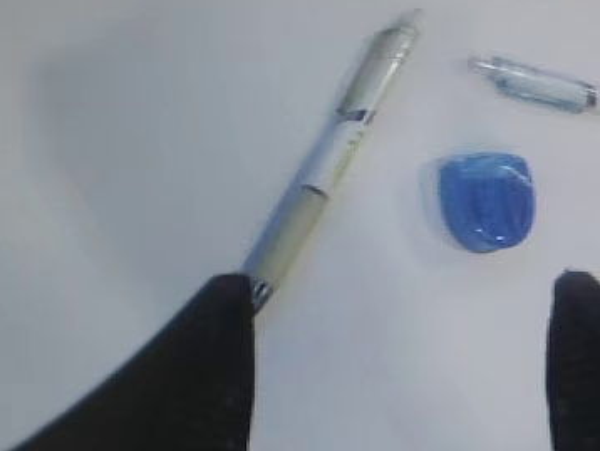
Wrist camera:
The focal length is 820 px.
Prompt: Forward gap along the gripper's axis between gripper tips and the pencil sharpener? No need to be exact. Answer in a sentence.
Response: Moving straight along its axis, the tool tip reaches the level of the pencil sharpener after 0.20m.

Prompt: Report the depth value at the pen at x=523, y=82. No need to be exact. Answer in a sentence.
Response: From where the picture was taken, the pen at x=523, y=82 is about 0.36m away.

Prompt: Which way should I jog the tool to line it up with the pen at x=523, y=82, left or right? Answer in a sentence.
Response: To line up with the pen at x=523, y=82, the gripper must shift right.

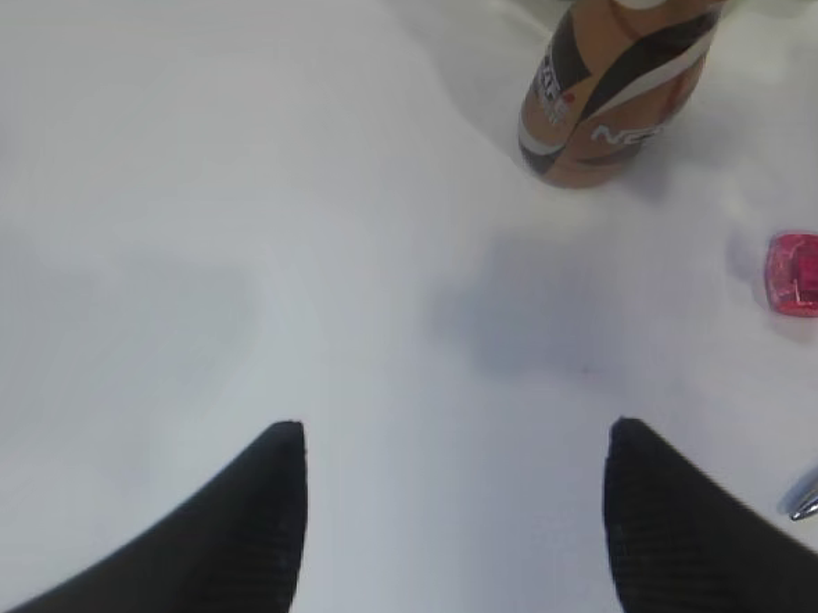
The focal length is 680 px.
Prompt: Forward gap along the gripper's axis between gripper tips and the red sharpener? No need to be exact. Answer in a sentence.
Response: Moving straight along its axis, the tool tip reaches the level of the red sharpener after 0.20m.

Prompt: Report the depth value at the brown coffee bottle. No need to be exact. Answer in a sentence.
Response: From where the picture was taken, the brown coffee bottle is about 0.24m away.

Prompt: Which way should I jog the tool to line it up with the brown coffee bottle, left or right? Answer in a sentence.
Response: To line up with the brown coffee bottle, the gripper must shift right.

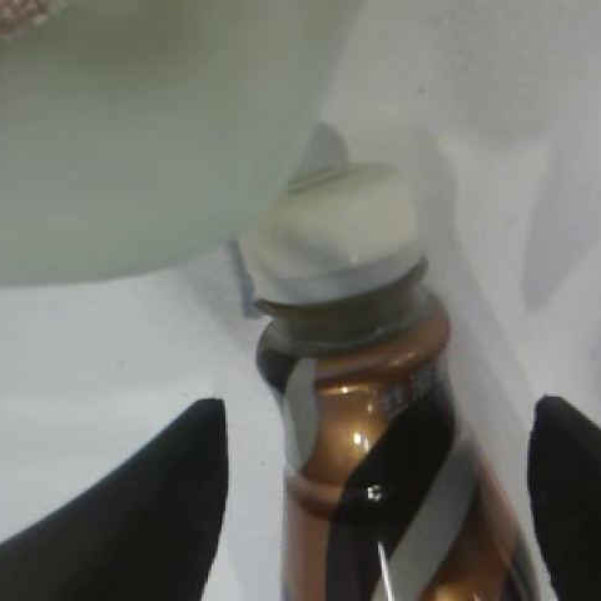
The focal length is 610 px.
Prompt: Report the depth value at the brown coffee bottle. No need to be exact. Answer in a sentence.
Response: From where the picture was taken, the brown coffee bottle is about 0.11m away.

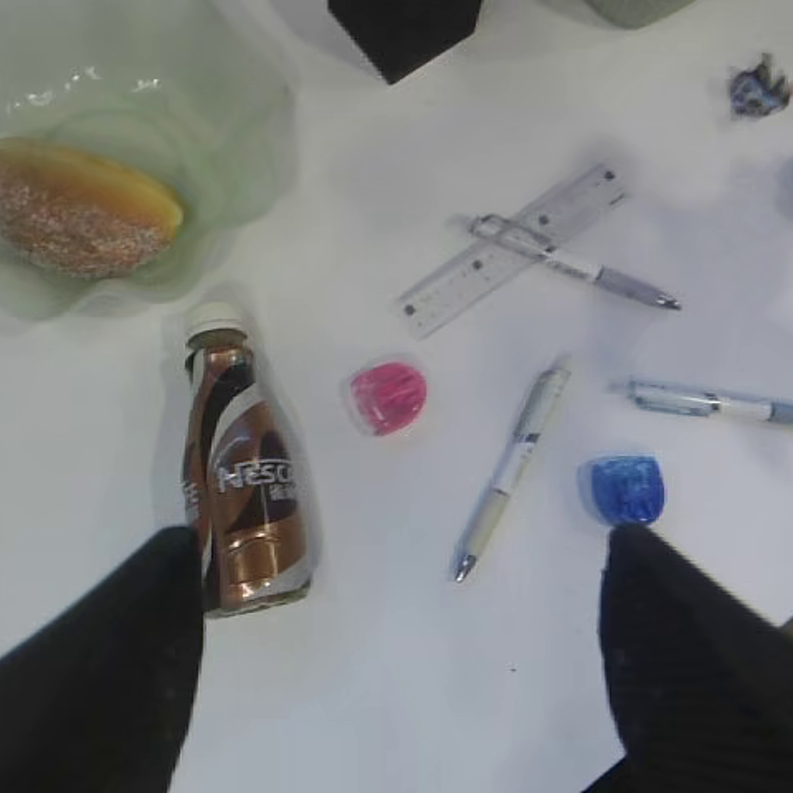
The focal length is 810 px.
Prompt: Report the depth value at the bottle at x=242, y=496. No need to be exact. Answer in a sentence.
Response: From where the picture was taken, the bottle at x=242, y=496 is about 0.40m away.

